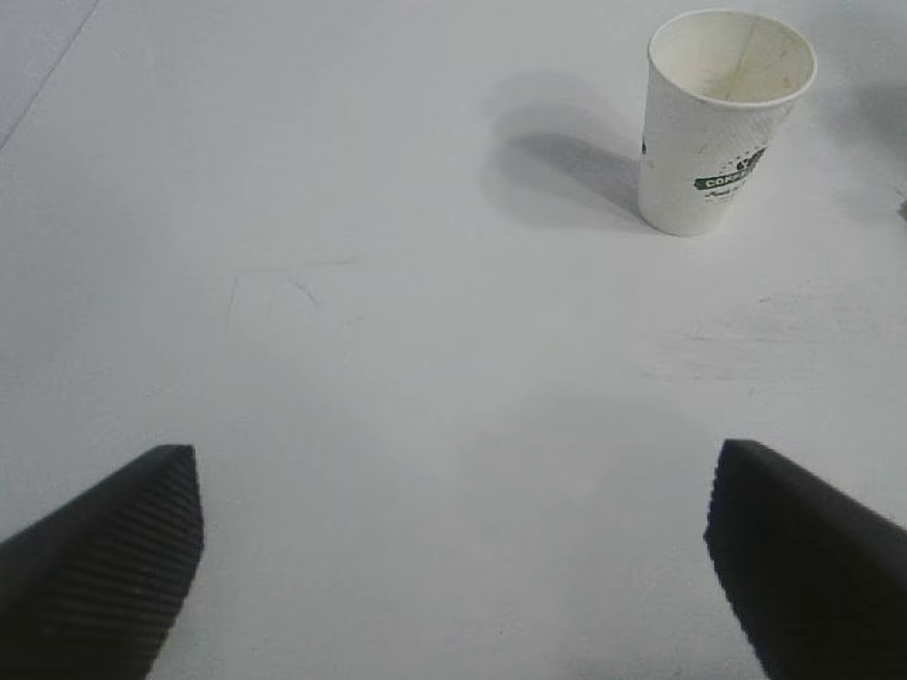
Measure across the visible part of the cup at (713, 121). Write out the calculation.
Physical span ≈ 7.2 cm
Edges: (648, 78), (762, 154)
Span in pixels = √((762 - 648)² + (154 - 78)²) = 137 px
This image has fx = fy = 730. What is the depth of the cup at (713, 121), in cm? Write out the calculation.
Depth = focal length × physical span / span in pixels = 730 × 7.2 / 137 = 38.4 cm
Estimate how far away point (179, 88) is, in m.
0.521
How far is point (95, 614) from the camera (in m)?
0.091
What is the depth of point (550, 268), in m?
0.429
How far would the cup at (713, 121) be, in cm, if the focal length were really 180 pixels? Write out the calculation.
Depth = focal length × physical span / span in pixels = 180 × 7.2 / 137 = 9.5 cm
